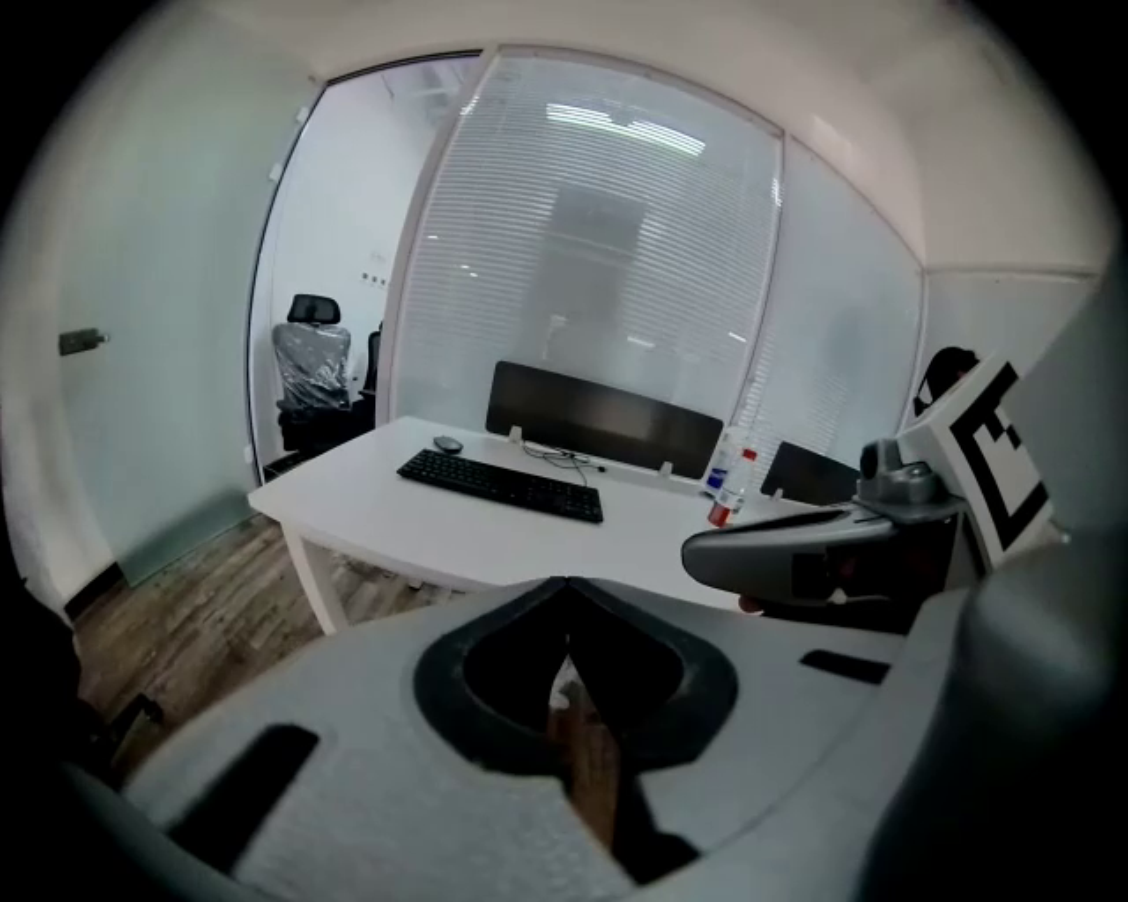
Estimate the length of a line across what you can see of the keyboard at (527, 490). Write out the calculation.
Physical size ≈ 44.2 cm
Endpoints: (408, 461), (602, 509)
Size in pixels = √((602 − 408)² + (509 − 461)²) = 200 px
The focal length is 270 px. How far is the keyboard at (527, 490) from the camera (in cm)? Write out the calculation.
Depth = focal length × physical size / size in pixels = 270 × 44.2 / 200 = 59.7 cm
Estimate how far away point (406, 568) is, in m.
0.325
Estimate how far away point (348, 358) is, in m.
1.423
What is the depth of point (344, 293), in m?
1.603
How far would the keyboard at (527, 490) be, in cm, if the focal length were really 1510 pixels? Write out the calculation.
Depth = focal length × physical size / size in pixels = 1510 × 44.2 / 200 = 333.7 cm
